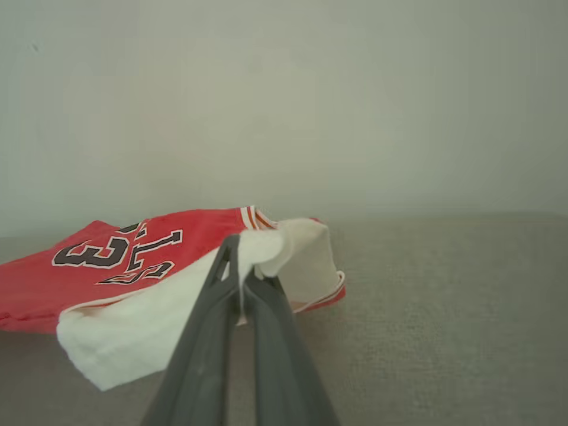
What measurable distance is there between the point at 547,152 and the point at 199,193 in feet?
1.756

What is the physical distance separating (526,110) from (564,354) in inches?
13.48

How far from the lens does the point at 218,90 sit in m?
0.429

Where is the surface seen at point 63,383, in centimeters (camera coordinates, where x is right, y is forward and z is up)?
(-17.4, 19.8, -13.5)

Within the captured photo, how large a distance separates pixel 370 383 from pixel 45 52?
592 mm

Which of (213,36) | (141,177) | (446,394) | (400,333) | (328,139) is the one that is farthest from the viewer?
(141,177)

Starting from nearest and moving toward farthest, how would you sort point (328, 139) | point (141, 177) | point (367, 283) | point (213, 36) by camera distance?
point (367, 283) < point (213, 36) < point (328, 139) < point (141, 177)

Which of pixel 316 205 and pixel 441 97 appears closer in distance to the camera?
pixel 441 97

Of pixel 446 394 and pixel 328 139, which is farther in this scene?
pixel 328 139

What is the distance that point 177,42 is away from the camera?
397 mm

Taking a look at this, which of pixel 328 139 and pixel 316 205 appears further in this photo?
pixel 316 205

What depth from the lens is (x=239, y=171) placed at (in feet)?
1.640

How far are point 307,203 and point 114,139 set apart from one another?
0.355 metres

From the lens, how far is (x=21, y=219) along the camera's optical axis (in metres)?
0.613

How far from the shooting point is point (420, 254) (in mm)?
276

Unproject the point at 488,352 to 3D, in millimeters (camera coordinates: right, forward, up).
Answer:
(135, 195, -92)

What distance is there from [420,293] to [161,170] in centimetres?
45.1

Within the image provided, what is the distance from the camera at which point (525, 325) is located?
8.26 inches

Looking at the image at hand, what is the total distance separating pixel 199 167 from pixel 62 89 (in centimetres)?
24.8

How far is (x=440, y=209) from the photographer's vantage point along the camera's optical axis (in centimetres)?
50.3

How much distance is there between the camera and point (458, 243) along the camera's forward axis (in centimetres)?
28.7

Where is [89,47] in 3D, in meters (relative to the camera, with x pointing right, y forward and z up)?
(-0.283, 0.405, 0.243)

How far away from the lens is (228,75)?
1.368 feet
